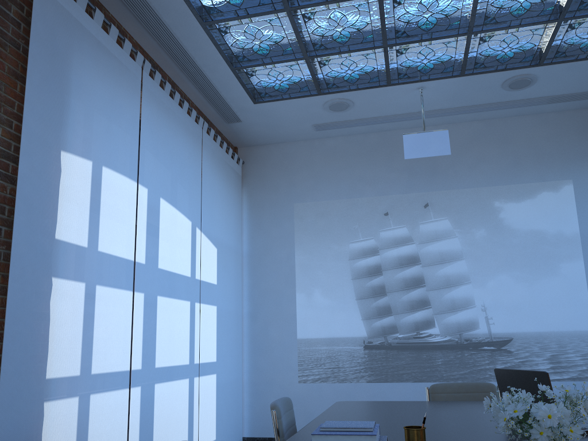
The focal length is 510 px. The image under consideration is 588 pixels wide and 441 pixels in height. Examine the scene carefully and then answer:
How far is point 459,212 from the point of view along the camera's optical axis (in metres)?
6.39

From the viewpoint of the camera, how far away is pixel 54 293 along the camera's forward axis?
3215mm

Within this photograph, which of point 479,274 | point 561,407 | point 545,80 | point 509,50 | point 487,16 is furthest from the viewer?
point 479,274

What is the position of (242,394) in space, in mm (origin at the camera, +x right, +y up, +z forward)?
(-664, -1990, 6576)

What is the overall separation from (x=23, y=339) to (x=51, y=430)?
623mm

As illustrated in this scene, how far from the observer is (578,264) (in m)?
5.97

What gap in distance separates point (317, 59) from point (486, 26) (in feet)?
5.21

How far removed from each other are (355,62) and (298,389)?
3934 millimetres

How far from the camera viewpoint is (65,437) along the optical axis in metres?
3.22

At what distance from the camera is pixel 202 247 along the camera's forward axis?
5.59 meters

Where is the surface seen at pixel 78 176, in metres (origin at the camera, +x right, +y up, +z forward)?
(-1.50, 0.45, 3.53)

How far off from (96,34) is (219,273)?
9.77ft

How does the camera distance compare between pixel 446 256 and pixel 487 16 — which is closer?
pixel 487 16

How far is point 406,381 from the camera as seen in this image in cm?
615

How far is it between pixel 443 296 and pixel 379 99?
249 centimetres

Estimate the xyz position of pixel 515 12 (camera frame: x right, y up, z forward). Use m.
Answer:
(1.93, 1.98, 4.43)

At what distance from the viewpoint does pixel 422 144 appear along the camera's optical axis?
17.5ft

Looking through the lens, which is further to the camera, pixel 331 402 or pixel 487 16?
pixel 331 402

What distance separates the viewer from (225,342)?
19.8ft

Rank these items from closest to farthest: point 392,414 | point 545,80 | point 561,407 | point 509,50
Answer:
1. point 561,407
2. point 392,414
3. point 509,50
4. point 545,80

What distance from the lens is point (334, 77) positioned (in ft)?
17.8

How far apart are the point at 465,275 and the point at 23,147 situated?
4999 mm

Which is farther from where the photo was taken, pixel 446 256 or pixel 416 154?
pixel 446 256
